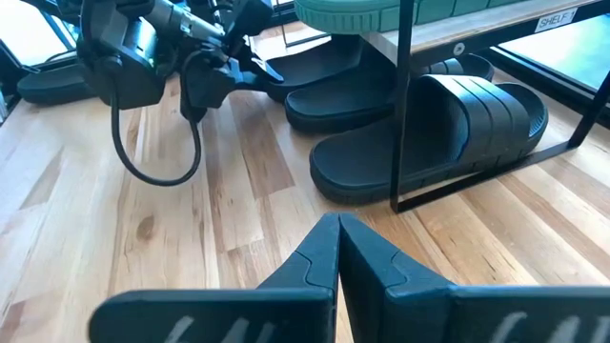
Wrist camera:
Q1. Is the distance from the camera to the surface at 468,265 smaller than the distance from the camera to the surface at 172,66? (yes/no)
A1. yes

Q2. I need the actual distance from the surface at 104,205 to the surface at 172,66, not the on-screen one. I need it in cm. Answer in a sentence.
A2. In the real scene, the surface at 104,205 and the surface at 172,66 are separated by 16.7 cm, point to point.

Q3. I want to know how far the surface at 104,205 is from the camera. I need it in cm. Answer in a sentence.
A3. The surface at 104,205 sits 32.8 cm from the camera.

